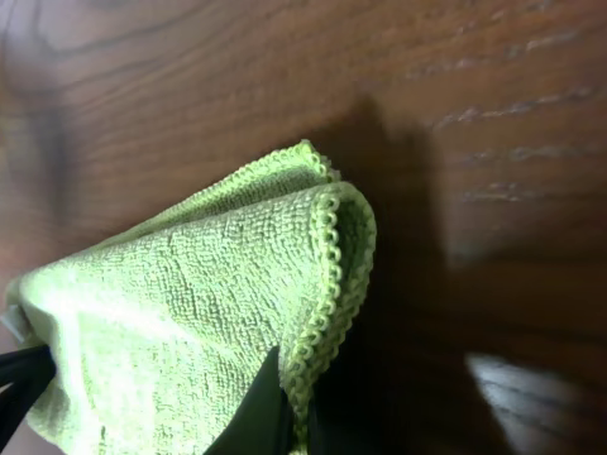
> Along the viewing direction, how far away is point column 469, row 288 (cm)?
7.2 cm
> Tell me how far into the scene point column 372, row 149 sits, measured from the camera. [cm]
8.4 cm
> Is the distance from the camera to point column 477, row 255 greater than the distance to point column 205, row 134?
no
> Give the 3D distance separating point column 367, row 360 and point column 261, row 167. [cm]
5.2 cm
> Which of point column 438, row 250 and point column 261, row 167 is at the greater distance from the camera?
point column 261, row 167
> Report the depth value at point column 367, row 360. [cm]
9.0 cm
> Estimate the true distance between point column 469, row 288 and point column 372, row 149. [cm]
3.3 cm
